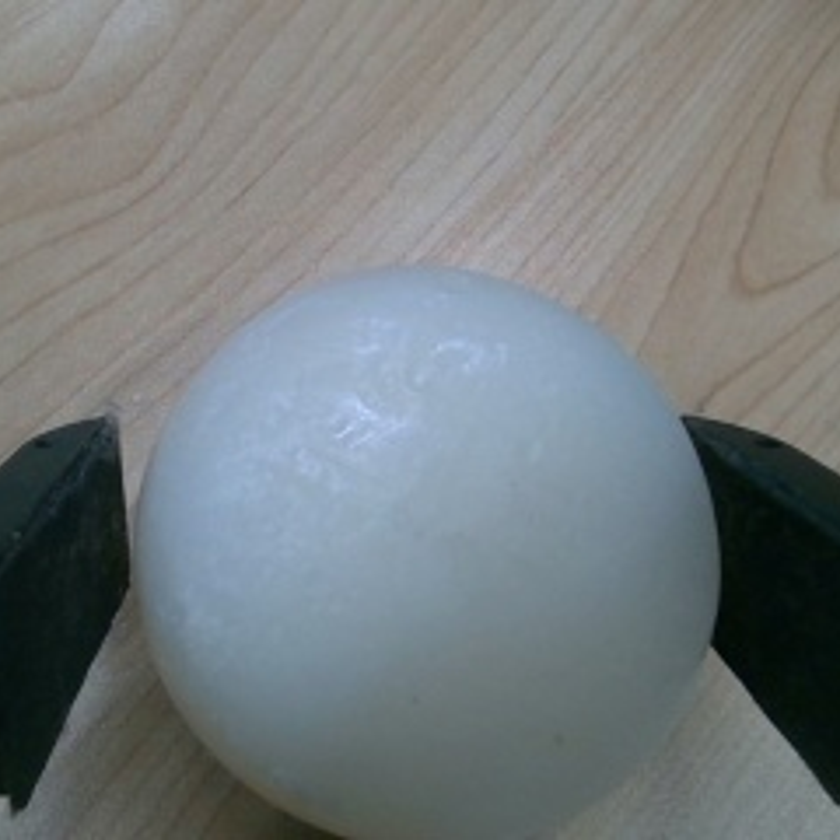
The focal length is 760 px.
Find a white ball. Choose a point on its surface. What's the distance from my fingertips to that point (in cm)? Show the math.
Where the fingertips would meet: pixel (380, 470), depth ≈ 11.4 cm
White ball: pixel (425, 533), depth ≈ 7.0 cm
Ahead = object depth - fingertip depth = 7.0 - 11.4 = -4.4 cm
Right of the fingertips ≈ 0.1 cm
Down from the fingertips ≈ 0.3 cm
Straight-line distance = √(ahead² + right² + down²) = √((-4.4)² + 0.1² + 0.3²) = 4.4 cm
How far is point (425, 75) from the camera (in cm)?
14.2
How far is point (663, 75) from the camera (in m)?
0.143
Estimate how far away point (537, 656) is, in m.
0.069
